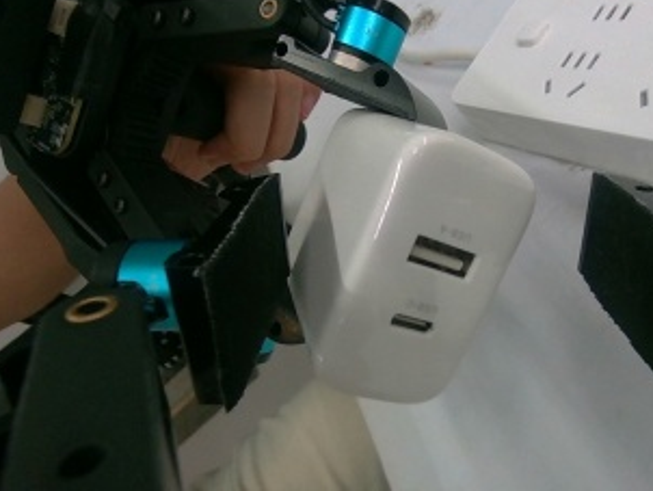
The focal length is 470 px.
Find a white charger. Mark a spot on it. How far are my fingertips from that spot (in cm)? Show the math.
Where the fingertips would meet: at (434, 258), depth ~ 11.2 cm
White charger: at (416, 215), depth ~ 10.2 cm
Forward = object depth - fingertip depth = 10.2 - 11.2 = -1.0 cm
Right of the fingertips ~ -0.5 cm
Down from the fingertips ~ -1.0 cm
Distance = sqrt(forward**2 + right**2 + down**2) = sqrt((-1.0)**2 + (-0.5)**2 + (-1.0)**2) = 1.5 cm
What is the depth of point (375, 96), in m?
0.121
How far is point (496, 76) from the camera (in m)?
0.220
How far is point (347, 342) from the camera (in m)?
0.109
